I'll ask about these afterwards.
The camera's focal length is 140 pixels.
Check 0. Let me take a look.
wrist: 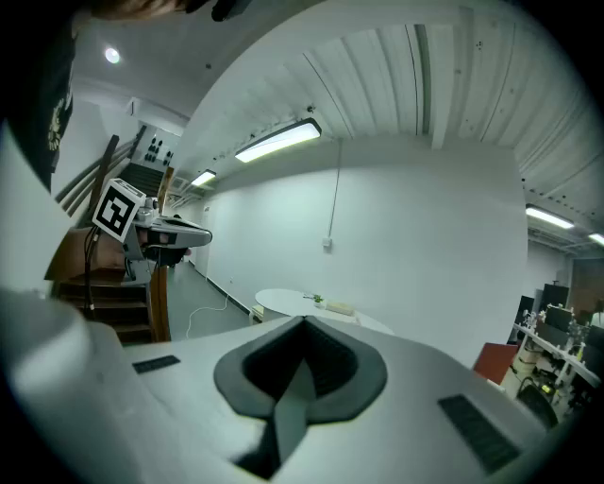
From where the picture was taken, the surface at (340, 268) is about 1.3m away.
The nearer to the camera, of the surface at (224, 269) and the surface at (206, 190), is the surface at (224, 269).
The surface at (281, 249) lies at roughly 1.7m from the camera.
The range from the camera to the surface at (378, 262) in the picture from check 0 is 1.1m.
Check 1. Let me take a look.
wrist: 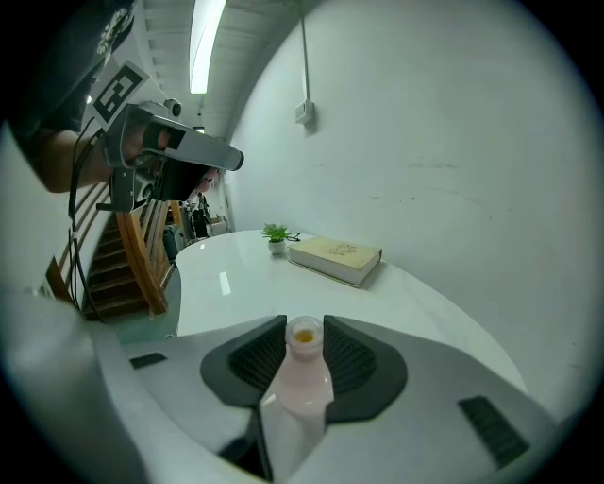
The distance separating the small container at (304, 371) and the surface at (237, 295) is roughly 0.2m.
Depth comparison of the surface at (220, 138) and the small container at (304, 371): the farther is the surface at (220, 138).
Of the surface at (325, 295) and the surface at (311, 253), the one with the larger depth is the surface at (311, 253).
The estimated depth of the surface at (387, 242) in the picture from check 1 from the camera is 0.4m.
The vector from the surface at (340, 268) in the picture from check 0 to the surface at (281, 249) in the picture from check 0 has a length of 0.8m.
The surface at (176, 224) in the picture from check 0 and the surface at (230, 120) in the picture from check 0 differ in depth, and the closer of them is the surface at (176, 224) in the picture from check 0.
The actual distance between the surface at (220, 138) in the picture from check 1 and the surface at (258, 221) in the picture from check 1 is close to 3.0m.
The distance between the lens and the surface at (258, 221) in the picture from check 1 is 1.4m.
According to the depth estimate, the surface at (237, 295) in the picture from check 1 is 0.3m from the camera.
